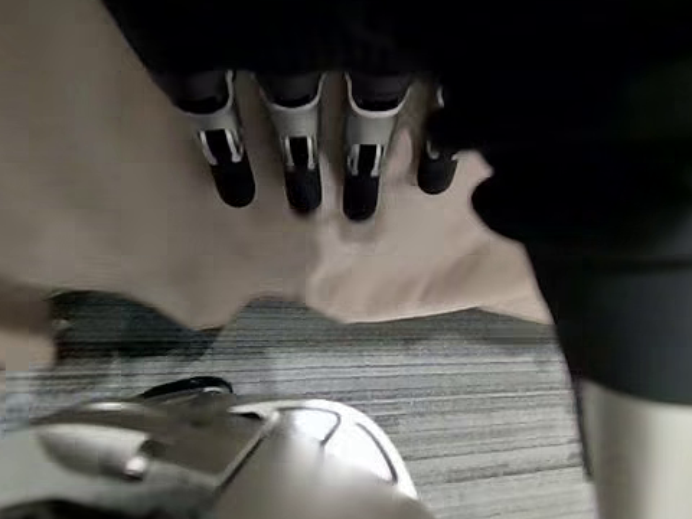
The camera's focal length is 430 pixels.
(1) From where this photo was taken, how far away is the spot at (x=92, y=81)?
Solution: 14.4 cm
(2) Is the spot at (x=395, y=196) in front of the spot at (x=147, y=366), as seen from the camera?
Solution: yep
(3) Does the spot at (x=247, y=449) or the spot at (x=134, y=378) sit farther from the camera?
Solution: the spot at (x=134, y=378)
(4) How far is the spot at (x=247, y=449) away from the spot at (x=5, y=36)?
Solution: 14.5 cm
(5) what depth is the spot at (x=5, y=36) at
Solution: 12.7 cm
